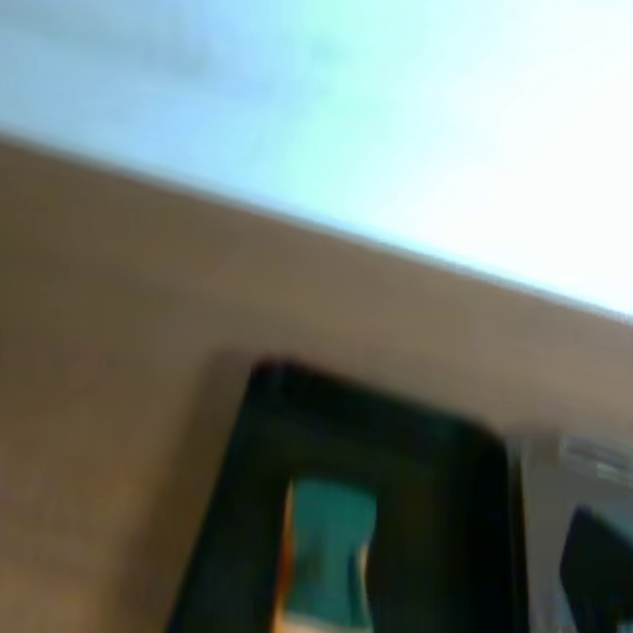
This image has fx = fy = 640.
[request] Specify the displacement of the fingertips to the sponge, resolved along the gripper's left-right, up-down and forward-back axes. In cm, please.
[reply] right by 3.8 cm, down by 23.2 cm and forward by 17.1 cm
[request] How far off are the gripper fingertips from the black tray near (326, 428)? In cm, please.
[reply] approx. 38.9 cm
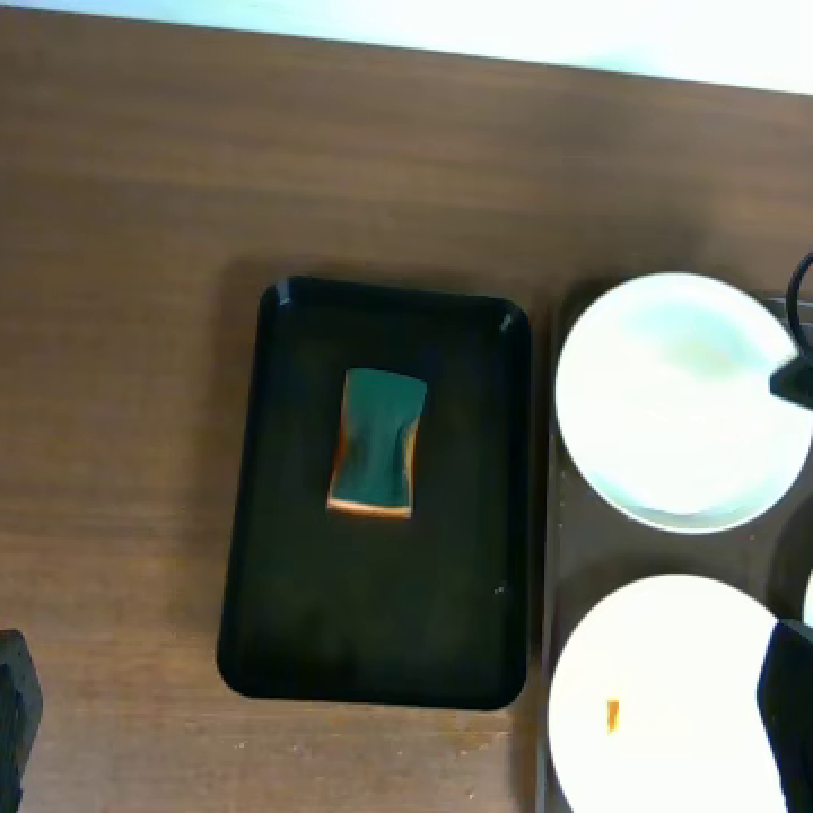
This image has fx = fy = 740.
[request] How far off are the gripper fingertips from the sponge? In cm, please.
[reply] approx. 41.1 cm
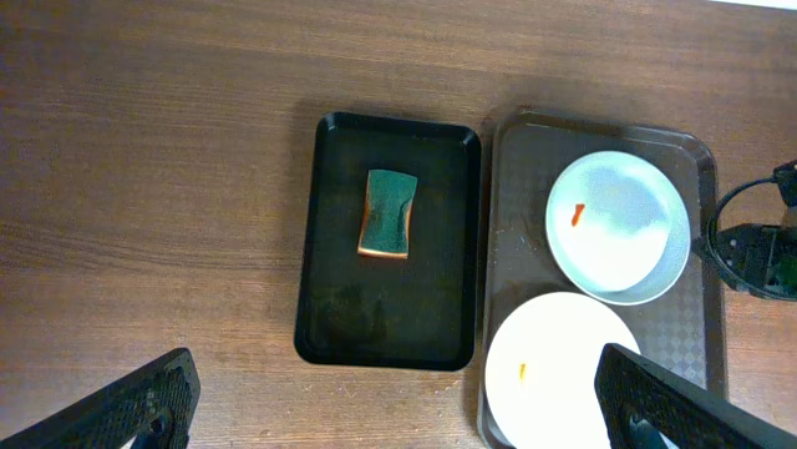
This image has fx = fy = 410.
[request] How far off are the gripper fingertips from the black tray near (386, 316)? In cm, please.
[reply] approx. 37.1 cm
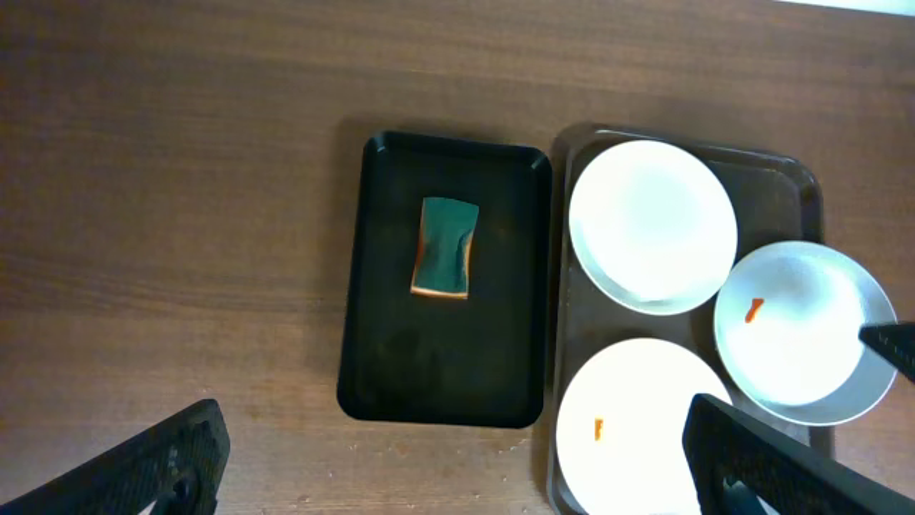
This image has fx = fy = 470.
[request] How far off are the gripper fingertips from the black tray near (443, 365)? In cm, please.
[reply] approx. 37.1 cm
